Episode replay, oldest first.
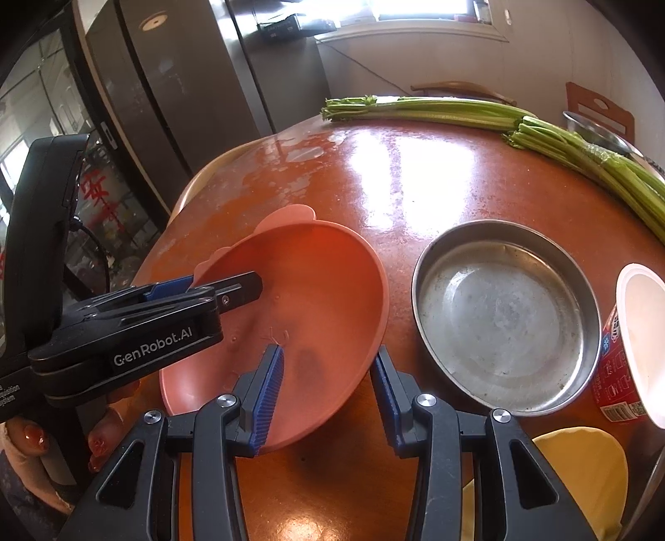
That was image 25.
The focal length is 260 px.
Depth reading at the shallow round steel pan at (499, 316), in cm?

13.5 cm

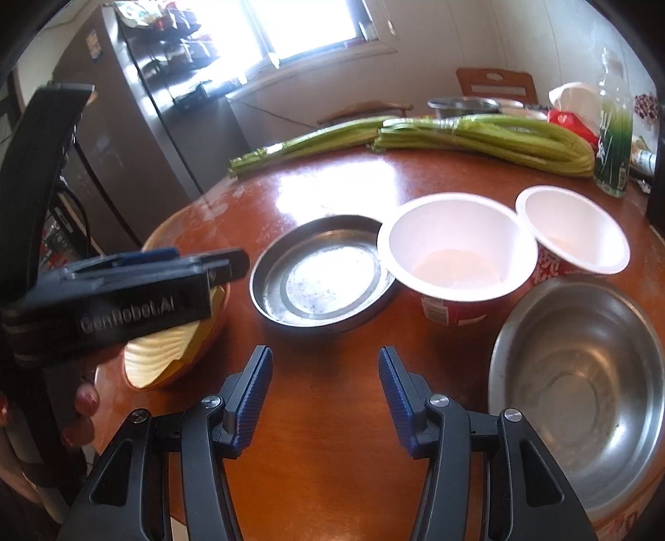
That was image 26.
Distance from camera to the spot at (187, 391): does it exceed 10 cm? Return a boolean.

True

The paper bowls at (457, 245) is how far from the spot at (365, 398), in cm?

14.1 cm

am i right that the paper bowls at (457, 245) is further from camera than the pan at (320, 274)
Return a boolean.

False

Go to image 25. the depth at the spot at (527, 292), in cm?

13.8 cm

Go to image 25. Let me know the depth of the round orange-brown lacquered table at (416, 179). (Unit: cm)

24.9 cm

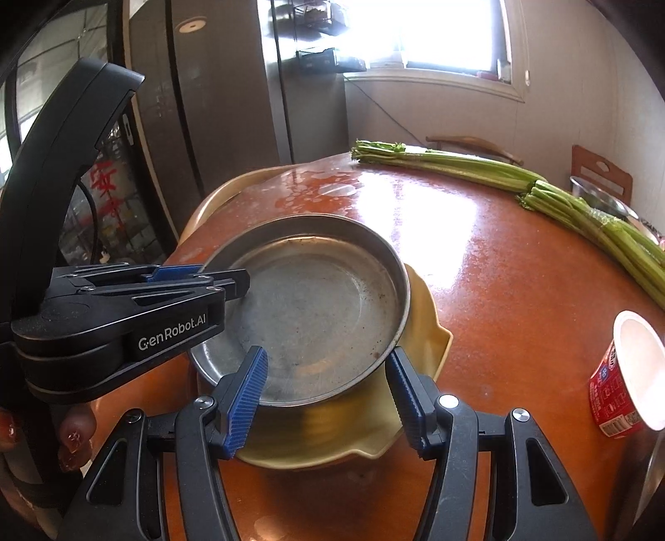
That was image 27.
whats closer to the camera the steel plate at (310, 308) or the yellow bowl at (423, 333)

The yellow bowl

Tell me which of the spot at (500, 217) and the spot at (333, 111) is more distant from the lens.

The spot at (333, 111)

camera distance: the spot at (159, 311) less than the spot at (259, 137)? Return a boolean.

True

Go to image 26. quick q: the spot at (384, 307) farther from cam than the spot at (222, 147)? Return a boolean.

False

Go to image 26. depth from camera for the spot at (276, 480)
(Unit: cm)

12.5 cm

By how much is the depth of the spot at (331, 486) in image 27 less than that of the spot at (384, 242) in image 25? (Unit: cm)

9.3 cm

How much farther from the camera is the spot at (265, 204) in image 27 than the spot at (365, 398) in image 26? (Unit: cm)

21.9 cm

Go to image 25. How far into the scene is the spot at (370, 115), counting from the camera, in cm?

39.8 cm

